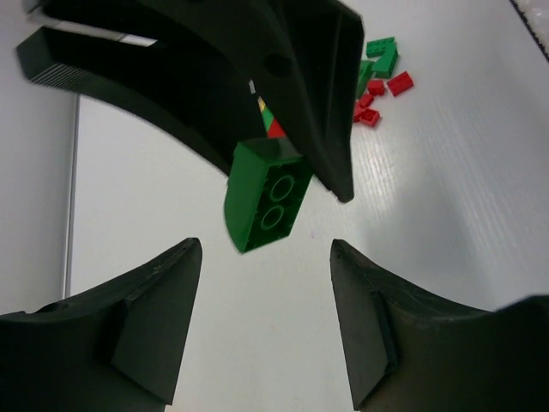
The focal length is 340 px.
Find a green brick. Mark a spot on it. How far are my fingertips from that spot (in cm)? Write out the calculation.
Where the fingertips would meet: at (263, 247), depth ≈ 14.9 cm
Green brick: at (269, 178), depth ≈ 13.7 cm
Ahead = object depth - fingertip depth = 13.7 - 14.9 = -1.2 cm
Right of the fingertips ≈ 0.3 cm
Down from the fingertips ≈ -3.0 cm
Total distance = sqrt(ahead^2 + right^2 + down^2) = sqrt((-1.2)^2 + 0.3^2 + (-3.0)^2) = 3.2 cm
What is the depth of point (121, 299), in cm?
8.2
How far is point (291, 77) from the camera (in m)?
0.107
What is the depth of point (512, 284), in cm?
27.6
